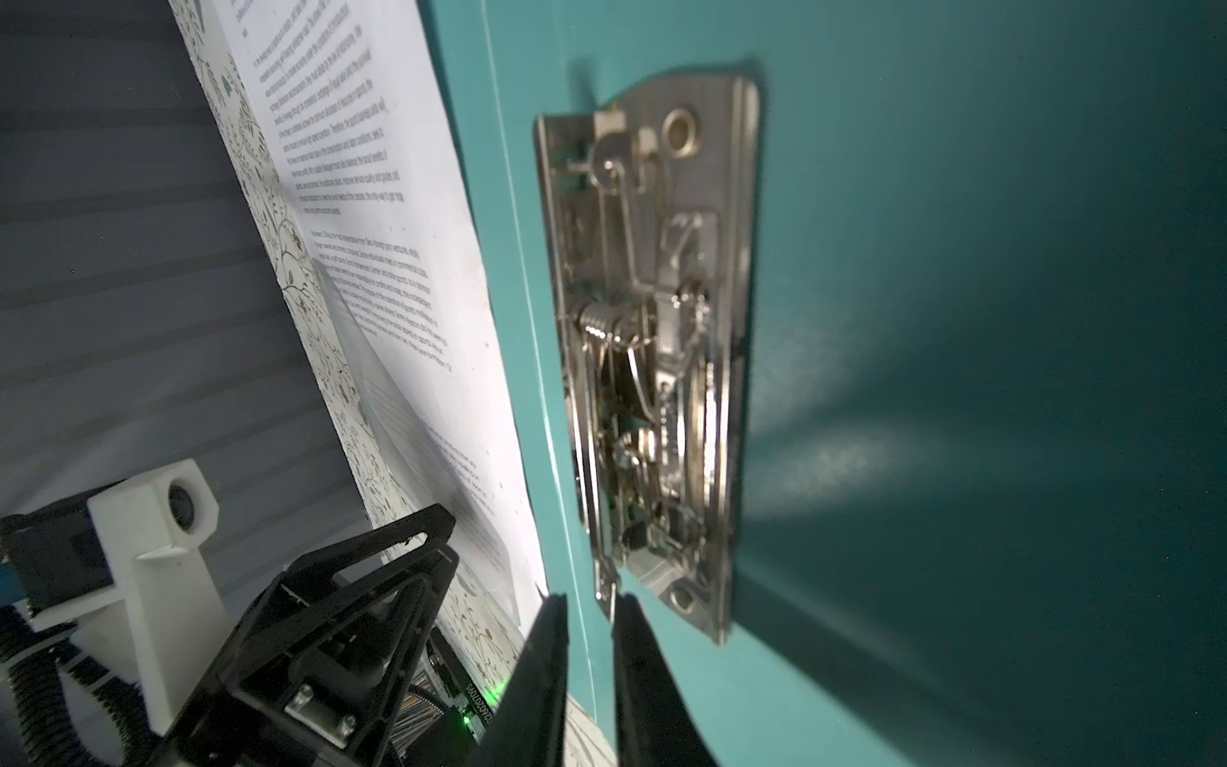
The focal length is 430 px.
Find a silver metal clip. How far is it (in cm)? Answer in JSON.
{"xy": [645, 166], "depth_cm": 6.5}
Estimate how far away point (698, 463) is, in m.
0.078
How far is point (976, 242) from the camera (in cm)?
4.2
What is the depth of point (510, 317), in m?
0.114
